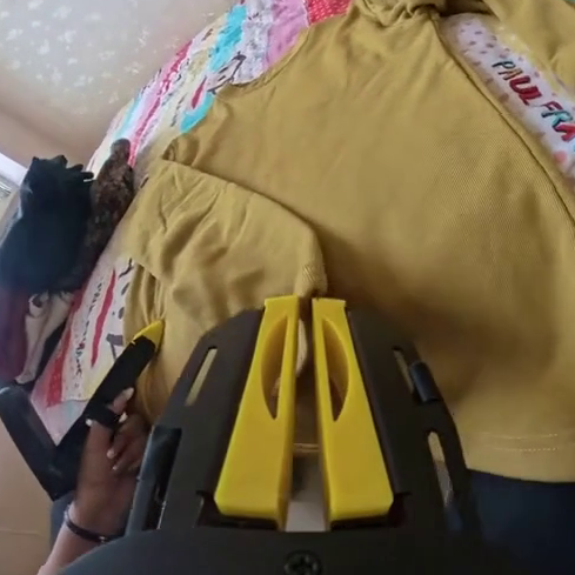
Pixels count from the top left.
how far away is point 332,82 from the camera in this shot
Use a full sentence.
Relative to the camera, point 332,82 sits at a depth of 14.9 in.
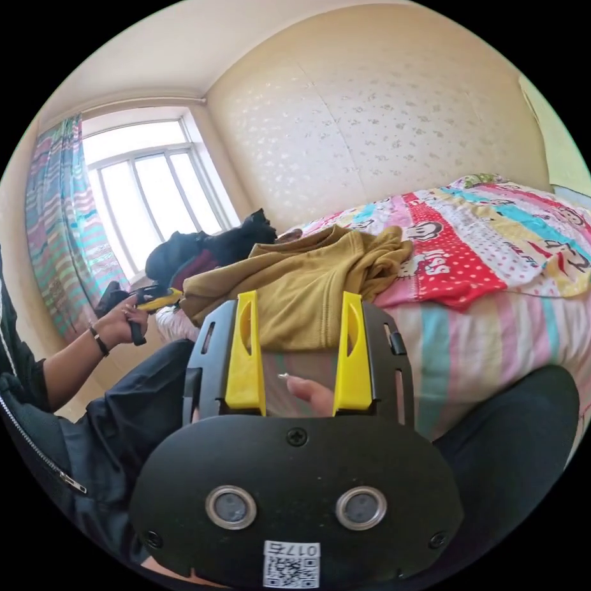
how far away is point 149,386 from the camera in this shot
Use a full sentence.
Relative to the camera, point 149,386 sits at a depth of 11.3 in.
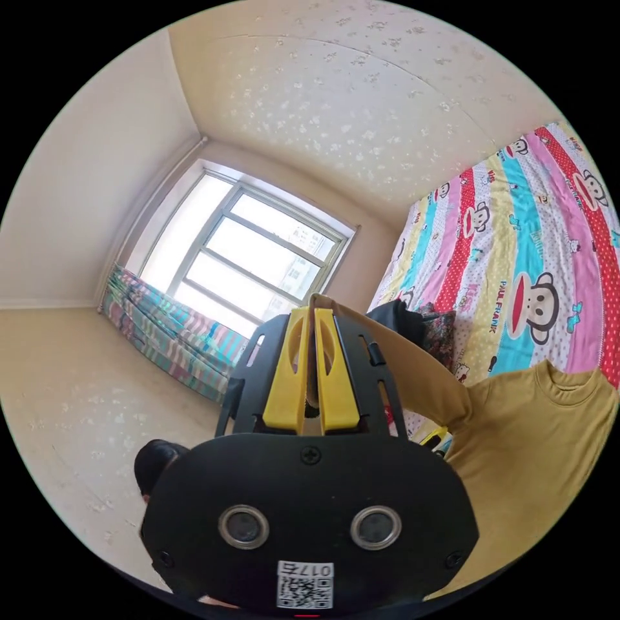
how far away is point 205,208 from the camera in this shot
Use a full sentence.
Relative to the camera, point 205,208 sits at a depth of 69.5 in.
